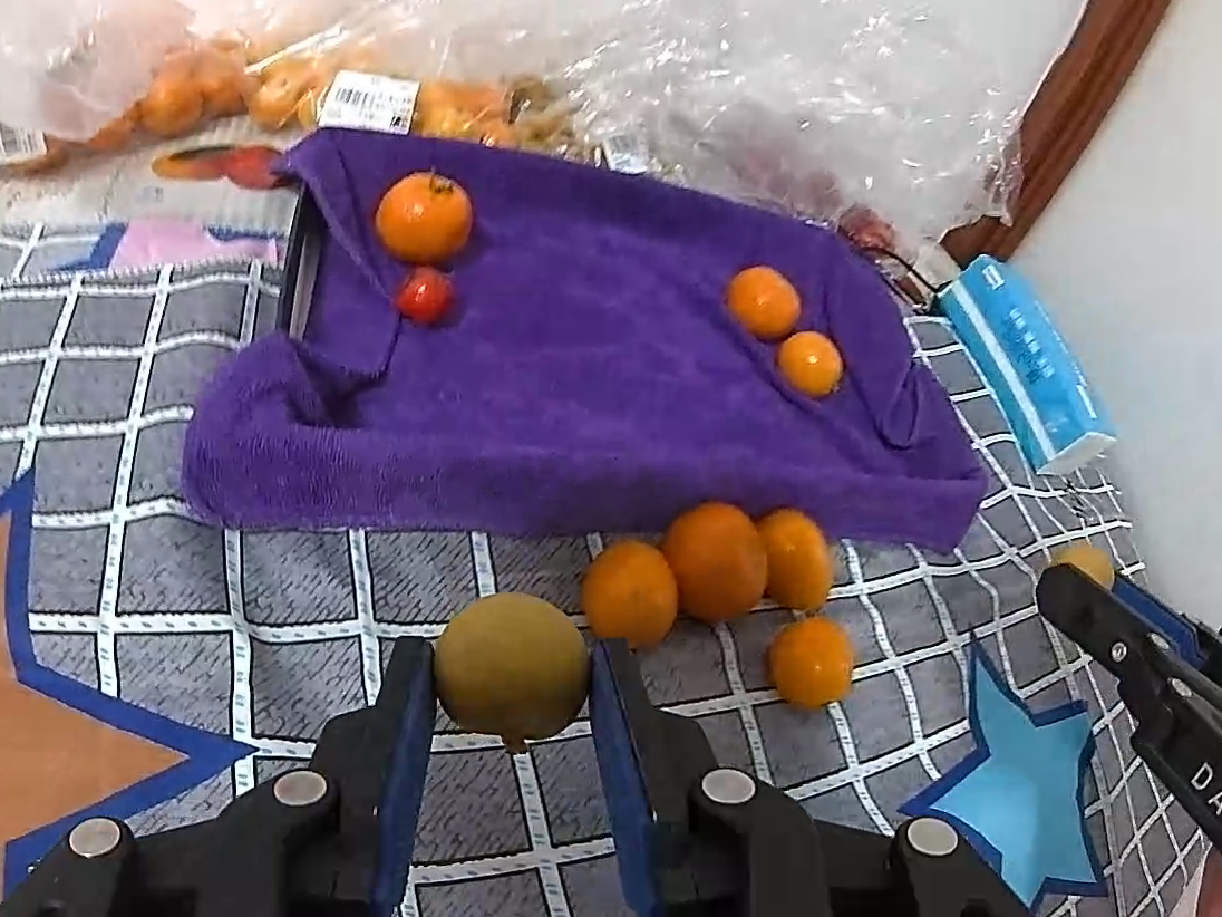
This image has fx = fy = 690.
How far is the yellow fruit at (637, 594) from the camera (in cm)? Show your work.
Physical span ≈ 3.2 cm
Endpoints: (584, 578), (677, 607)
Apparent span = sqrt((677 - 584)^2 + (607 - 578)^2) = 97 px
Distance = focal length * physical span / apparent span = 690 * 3.2 / 97 = 22.8 cm
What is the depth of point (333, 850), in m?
0.07
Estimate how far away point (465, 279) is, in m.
0.31
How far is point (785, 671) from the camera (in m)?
0.22
